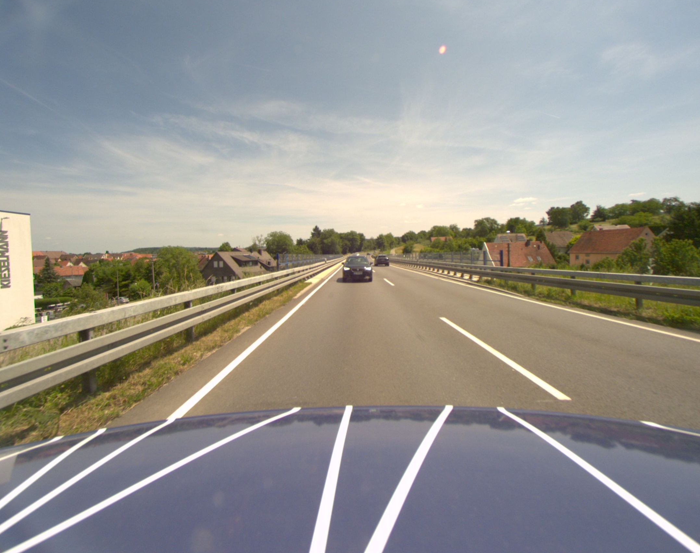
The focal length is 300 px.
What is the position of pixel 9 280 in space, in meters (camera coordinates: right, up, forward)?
(-41.46, -0.40, 36.05)

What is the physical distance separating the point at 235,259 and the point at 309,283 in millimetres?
49826

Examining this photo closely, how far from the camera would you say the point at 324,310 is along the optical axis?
907 centimetres

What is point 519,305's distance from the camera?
376 inches

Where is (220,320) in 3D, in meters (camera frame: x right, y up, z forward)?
(-2.60, -0.87, 5.99)

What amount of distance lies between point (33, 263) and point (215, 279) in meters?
25.2

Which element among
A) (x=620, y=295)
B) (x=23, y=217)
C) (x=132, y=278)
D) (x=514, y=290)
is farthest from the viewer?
(x=132, y=278)

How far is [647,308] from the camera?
24.5ft

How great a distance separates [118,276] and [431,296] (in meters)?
86.0

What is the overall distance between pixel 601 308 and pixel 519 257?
67.3m

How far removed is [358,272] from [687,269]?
45977 millimetres

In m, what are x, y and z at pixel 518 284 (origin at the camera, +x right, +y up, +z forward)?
(6.56, -0.31, 11.55)

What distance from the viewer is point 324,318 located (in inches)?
315

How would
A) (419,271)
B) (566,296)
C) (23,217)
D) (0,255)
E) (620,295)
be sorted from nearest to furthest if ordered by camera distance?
(620,295)
(566,296)
(419,271)
(0,255)
(23,217)

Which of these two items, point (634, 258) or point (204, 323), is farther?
point (634, 258)

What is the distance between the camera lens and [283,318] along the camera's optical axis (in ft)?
26.3

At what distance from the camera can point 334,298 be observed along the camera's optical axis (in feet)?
37.2

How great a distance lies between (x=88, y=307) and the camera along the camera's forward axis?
97.3 feet

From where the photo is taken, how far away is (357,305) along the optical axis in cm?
1001

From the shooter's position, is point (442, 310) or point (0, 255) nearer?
point (442, 310)

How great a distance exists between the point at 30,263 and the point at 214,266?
25.1 m

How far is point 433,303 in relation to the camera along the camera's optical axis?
1023 cm
